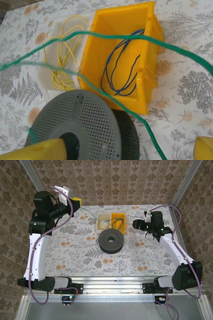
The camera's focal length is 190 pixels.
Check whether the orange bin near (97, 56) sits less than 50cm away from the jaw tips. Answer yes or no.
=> Yes
